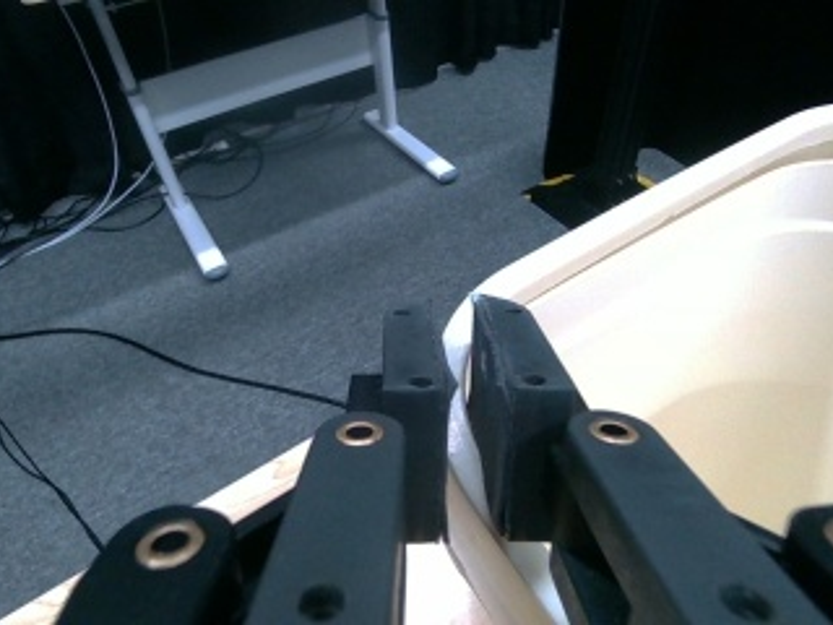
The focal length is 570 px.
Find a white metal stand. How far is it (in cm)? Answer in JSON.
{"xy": [206, 89], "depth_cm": 159.5}
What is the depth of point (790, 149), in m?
0.170
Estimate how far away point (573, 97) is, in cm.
140.6
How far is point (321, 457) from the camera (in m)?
0.066
